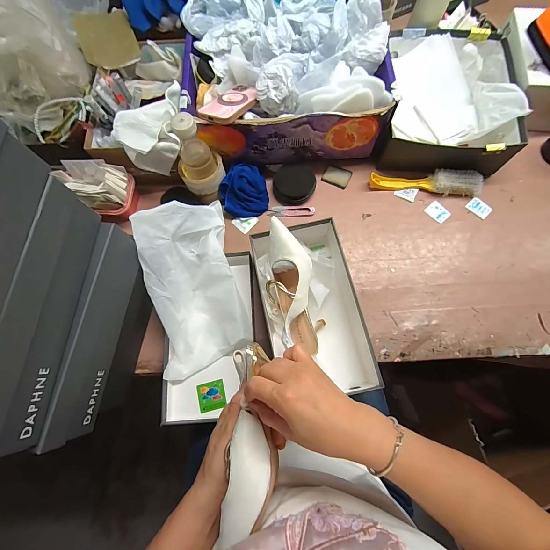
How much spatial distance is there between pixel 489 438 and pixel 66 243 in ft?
4.40

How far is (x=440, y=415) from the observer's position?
3.074 feet

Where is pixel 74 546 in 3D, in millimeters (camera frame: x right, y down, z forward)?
(-746, 1013, 1021)

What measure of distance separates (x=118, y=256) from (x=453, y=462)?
1.586 ft

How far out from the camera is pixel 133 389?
41.30 inches

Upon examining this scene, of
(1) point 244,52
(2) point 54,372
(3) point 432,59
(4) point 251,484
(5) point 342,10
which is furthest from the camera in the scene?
(3) point 432,59

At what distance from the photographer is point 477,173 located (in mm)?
582

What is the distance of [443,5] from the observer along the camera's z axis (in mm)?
587

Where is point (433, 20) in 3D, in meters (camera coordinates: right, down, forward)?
(0.354, -0.566, 0.610)

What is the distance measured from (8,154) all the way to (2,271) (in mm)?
114

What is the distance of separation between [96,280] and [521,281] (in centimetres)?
75.3

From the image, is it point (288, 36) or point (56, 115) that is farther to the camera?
point (56, 115)

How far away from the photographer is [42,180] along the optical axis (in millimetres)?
305

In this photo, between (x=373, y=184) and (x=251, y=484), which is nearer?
(x=251, y=484)

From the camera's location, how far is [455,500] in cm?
25.2

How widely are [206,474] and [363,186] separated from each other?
59.1cm

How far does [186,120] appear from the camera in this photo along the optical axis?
1.503 feet

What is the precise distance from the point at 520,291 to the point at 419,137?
38.8 centimetres

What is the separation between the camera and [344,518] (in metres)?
0.25

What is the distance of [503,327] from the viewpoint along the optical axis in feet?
1.67

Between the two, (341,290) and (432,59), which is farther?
(432,59)

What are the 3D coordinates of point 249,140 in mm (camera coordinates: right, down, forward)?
(-52, -275, 559)

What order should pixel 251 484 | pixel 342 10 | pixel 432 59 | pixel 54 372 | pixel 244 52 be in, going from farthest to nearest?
pixel 432 59
pixel 244 52
pixel 342 10
pixel 54 372
pixel 251 484
